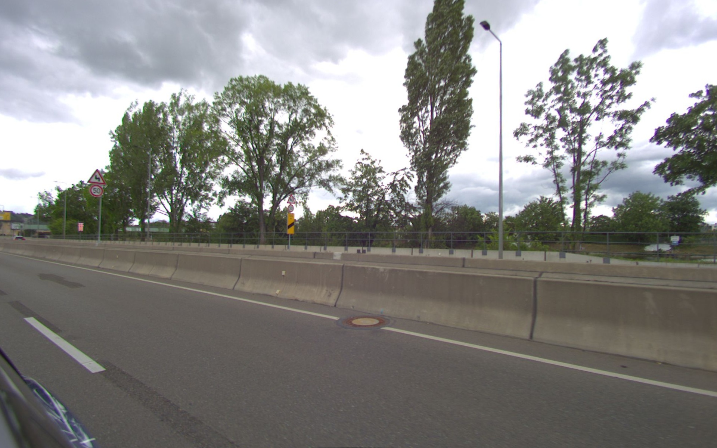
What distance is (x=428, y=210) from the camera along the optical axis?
26.1 metres

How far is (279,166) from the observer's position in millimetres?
39616

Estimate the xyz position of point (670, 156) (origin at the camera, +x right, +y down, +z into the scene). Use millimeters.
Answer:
(16593, -3372, 19488)

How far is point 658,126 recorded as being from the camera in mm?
19935

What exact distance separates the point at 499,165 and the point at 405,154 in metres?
9.05

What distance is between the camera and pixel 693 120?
1804 cm

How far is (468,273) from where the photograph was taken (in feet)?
18.5

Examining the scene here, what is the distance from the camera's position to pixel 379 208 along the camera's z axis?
101 ft

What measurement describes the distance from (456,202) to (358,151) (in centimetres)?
993

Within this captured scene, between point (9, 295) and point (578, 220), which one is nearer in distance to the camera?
point (9, 295)

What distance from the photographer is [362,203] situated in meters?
31.7

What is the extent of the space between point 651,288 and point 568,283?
0.83 metres

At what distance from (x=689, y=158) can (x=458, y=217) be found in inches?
500

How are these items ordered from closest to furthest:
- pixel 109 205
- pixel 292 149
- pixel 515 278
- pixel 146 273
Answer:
pixel 515 278, pixel 146 273, pixel 292 149, pixel 109 205

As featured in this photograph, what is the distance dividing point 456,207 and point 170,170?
32.6 m

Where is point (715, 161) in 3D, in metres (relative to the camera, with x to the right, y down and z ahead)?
(18.59, -3.03, 19.10)

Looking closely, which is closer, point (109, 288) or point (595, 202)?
point (109, 288)

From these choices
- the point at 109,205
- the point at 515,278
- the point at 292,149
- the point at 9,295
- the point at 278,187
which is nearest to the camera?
the point at 515,278

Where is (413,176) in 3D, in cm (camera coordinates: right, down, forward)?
(518, -385, 3161)

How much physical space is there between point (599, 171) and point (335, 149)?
22.3 meters

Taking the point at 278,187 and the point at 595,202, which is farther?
the point at 278,187

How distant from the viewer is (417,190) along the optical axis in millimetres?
26831

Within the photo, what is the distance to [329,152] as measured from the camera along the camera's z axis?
37.1m
